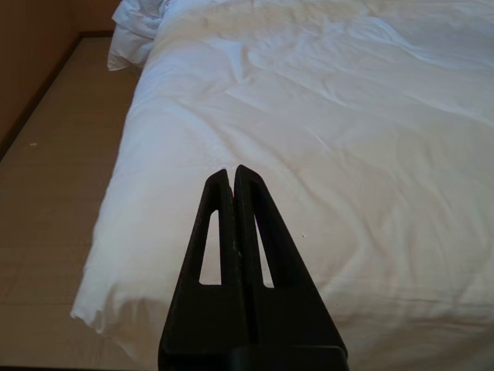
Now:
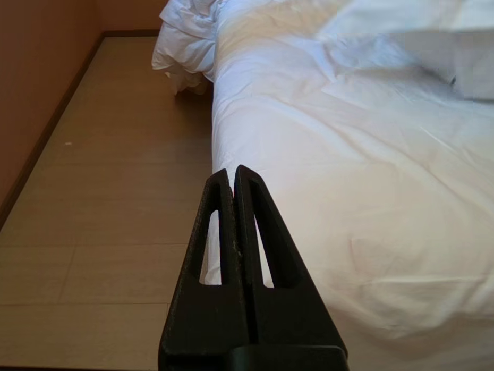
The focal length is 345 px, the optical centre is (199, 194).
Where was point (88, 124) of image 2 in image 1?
[55, 125]
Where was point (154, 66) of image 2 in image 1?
[109, 67]
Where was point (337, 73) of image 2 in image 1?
[245, 75]
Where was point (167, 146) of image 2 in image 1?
hidden
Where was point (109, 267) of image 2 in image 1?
[57, 268]
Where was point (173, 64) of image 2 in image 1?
[128, 65]
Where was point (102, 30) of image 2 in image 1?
[79, 31]
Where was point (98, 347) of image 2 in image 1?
[36, 347]
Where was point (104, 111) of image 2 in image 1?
[71, 112]
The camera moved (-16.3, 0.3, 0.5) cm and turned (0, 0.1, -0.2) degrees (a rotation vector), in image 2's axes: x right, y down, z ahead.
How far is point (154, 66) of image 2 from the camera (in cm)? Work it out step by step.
Same point in image 1: (109, 67)
Lens distortion: small
Corrected for the turn = (109, 67) rotated by (0, -0.1, 0.2) degrees = (109, 67)
Shift in x = 109 - 154 = -45 px
Pixels from centre = 109 - 199 = -90 px
Depth = (focal length * move right - pixels from centre * move ahead) / shift = (345 * (-16.3) - (-90) * 0.5) / (-45) = (-5623.5 - (-45)) / (-45) = -5578.5 / (-45) = 124.0 cm
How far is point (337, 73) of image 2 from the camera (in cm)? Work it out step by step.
Same point in image 1: (245, 75)
Lens distortion: small
Corrected for the turn = (245, 75) rotated by (0, -0.1, 0.2) degrees = (245, 75)
Shift in x = 245 - 337 = -92 px
Pixels from centre = 245 - 199 = 46 px
Depth = (focal length * move right - pixels from centre * move ahead) / shift = (345 * (-16.3) - 46 * 0.5) / (-92) = (-5623.5 - 23) / (-92) = -5646.5 / (-92) = 61.4 cm
